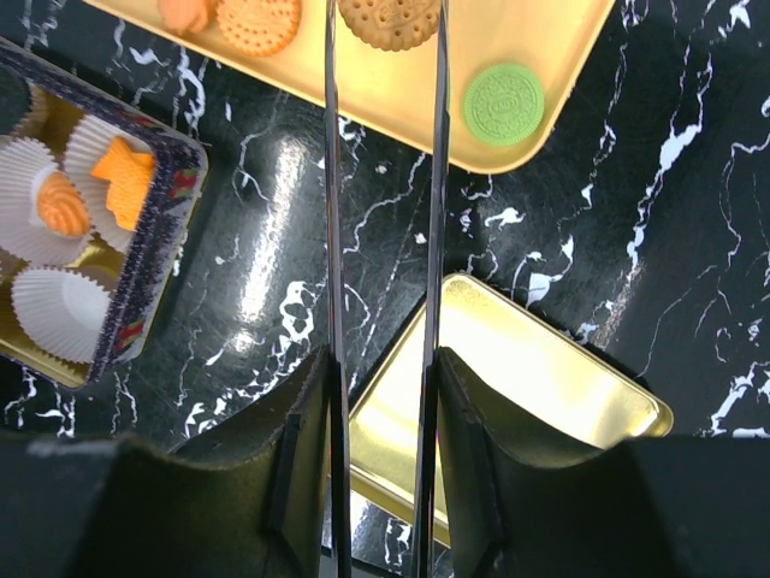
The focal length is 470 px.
(1) How far is the tan cookie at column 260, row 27 from the fingertips along the camera's axes (x forward, y left, z up)? Express x, y, z in cm as the signed offset from the fingertips to it.
Solution: (11.3, 7.1, 16.9)
